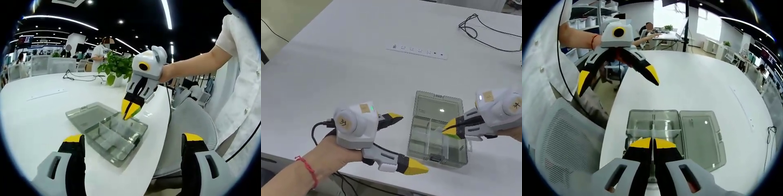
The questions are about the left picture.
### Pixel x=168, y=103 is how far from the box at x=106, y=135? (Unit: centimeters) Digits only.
64

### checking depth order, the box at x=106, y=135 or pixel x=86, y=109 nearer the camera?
box at x=106, y=135

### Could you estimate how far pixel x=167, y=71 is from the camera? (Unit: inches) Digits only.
10

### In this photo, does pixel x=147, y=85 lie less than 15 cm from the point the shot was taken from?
no

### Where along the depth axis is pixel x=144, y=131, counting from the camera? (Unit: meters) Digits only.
0.23

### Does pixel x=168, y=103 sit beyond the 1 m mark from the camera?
no

